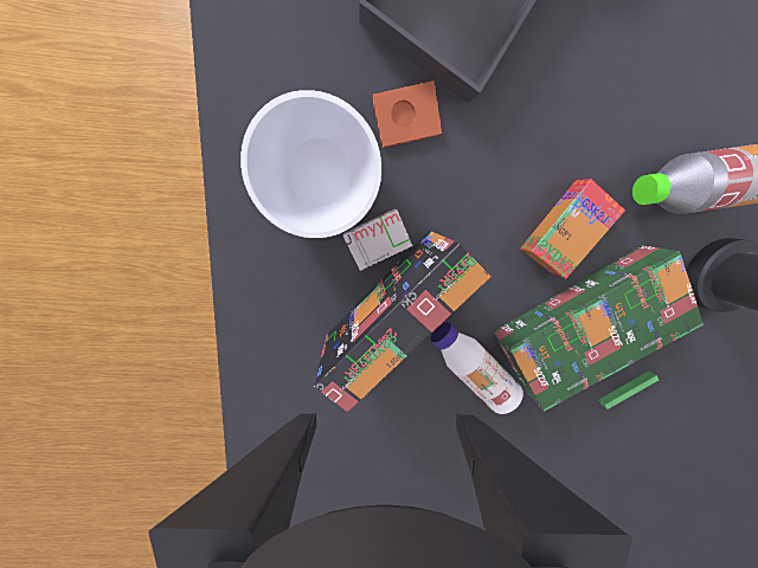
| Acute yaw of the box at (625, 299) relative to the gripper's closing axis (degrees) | 31 |
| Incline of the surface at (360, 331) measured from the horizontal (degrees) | 89 |
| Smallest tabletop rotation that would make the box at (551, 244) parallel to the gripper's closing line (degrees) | 54 |
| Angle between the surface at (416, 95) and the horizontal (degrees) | 0 |
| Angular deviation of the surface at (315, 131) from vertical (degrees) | 44 |
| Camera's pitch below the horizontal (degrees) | 74 |
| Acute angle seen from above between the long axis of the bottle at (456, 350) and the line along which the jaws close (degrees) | 46 |
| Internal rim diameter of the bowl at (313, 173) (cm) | 11 |
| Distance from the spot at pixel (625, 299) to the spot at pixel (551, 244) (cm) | 10 |
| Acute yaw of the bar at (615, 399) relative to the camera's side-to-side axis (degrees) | 34 |
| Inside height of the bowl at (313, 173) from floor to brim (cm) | 5 |
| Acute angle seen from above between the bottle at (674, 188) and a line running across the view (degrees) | 8 |
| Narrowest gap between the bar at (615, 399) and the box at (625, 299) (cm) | 7 |
